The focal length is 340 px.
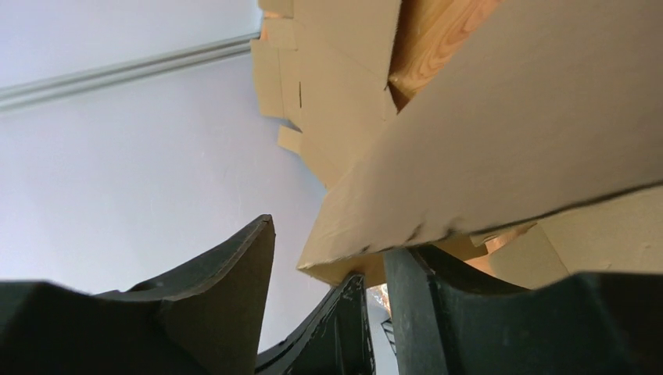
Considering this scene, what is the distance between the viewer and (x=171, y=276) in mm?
82

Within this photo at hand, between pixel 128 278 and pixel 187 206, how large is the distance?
0.564 feet

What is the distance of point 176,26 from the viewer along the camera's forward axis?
26.24 inches

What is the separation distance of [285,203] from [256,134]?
0.568 feet

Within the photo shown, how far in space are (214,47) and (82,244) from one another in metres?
0.495

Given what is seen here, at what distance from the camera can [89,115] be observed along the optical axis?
68.0 cm

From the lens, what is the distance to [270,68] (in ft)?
2.278

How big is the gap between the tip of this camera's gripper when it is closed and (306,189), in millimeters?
632

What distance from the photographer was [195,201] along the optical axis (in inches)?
27.74

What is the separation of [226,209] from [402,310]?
65.5 centimetres

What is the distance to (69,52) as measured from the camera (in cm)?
61.1

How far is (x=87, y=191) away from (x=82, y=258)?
0.428 ft

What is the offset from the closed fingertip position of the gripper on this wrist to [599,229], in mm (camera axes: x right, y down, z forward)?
(217, 16, 109)

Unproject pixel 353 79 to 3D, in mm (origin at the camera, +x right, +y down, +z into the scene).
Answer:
(37, -153, 482)

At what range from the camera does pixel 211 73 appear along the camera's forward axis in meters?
0.775

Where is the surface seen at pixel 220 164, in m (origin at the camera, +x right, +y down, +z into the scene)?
(-0.237, -0.046, 0.737)

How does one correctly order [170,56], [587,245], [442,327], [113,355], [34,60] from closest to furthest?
[113,355] → [442,327] → [587,245] → [34,60] → [170,56]

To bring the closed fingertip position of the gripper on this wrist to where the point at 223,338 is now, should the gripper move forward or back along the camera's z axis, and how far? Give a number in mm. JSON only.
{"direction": "back", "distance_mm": 68}

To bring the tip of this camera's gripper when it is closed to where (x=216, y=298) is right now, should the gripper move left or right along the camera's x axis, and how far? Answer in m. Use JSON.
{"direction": "left", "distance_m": 0.020}

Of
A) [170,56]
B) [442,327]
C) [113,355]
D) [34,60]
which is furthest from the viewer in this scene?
[170,56]

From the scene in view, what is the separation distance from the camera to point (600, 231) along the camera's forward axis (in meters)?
0.258

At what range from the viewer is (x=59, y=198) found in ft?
2.078

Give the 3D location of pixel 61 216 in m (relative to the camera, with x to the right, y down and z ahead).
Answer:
(-0.505, 0.058, 0.628)

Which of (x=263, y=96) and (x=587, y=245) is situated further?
(x=263, y=96)

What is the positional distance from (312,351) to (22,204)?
0.673 m

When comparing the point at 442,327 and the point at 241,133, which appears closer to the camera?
the point at 442,327

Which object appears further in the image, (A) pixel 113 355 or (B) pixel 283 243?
(B) pixel 283 243
